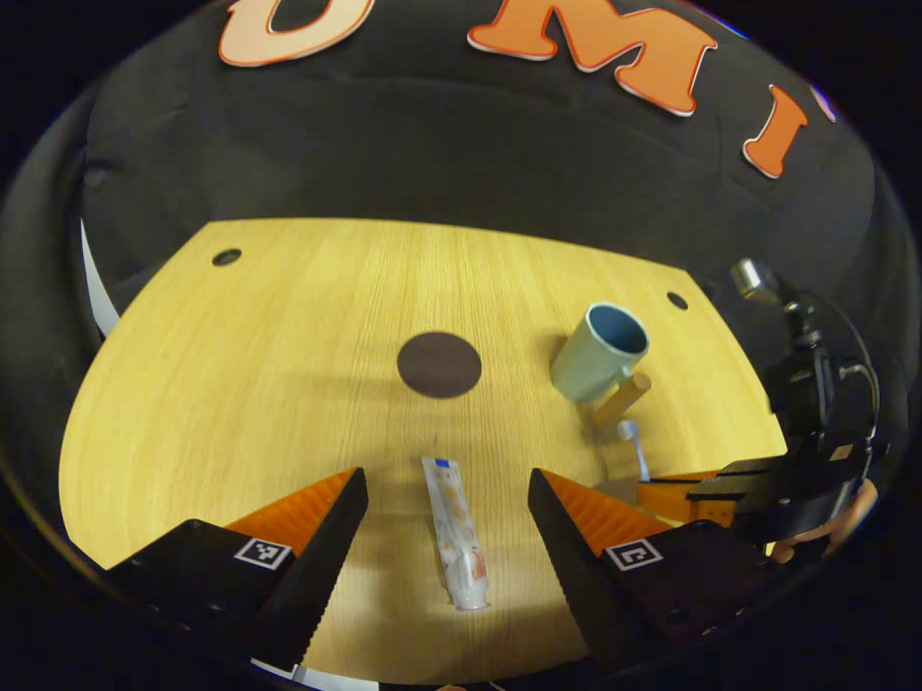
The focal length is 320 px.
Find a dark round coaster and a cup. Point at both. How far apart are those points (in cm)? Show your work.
Dark round coaster: at (439, 364), depth ~ 33.0 cm
Cup: at (599, 352), depth ~ 26.0 cm
Offset across the image ~ 14.5 cm
Depth offset = 33.0 - 26.0 = 7.0 cm
Distance = sqrt(offset across the image**2 + depth offset**2) = sqrt(14.5**2 + 7.0**2) = 16.1 cm
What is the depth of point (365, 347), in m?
0.336
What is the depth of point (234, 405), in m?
0.259
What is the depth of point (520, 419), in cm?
29.8
